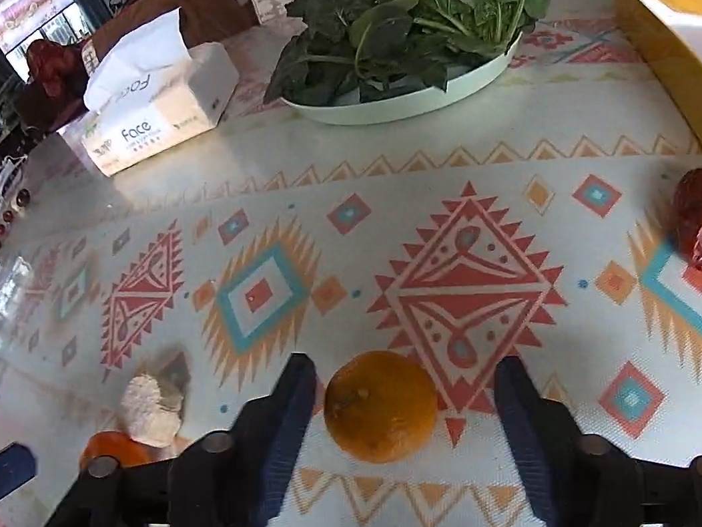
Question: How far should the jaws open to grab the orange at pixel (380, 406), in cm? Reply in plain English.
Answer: The orange at pixel (380, 406): about 3.1 cm.

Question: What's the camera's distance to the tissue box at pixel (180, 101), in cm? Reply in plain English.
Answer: Around 26.9 cm.

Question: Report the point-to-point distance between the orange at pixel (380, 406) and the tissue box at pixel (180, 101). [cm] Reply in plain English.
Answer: About 28.5 cm.

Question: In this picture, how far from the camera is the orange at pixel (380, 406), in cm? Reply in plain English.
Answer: Close to 10.2 cm.

